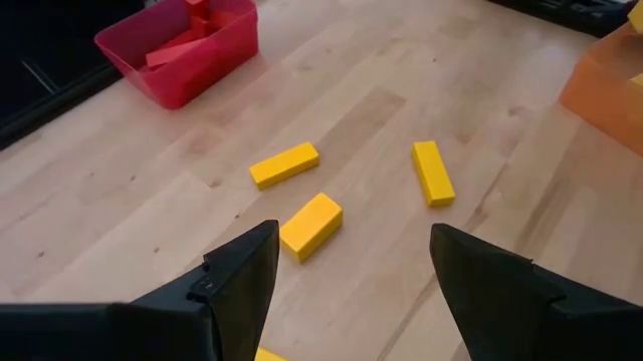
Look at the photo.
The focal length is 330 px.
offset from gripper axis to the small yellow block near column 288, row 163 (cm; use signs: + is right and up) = -5, -5
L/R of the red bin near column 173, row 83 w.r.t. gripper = left
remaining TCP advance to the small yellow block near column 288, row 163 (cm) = 25
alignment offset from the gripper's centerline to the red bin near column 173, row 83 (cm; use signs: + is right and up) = -20, 4
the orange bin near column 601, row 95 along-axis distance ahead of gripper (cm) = 28
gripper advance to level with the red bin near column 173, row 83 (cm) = 32
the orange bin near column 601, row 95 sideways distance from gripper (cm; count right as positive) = 30
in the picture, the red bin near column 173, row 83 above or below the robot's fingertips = above
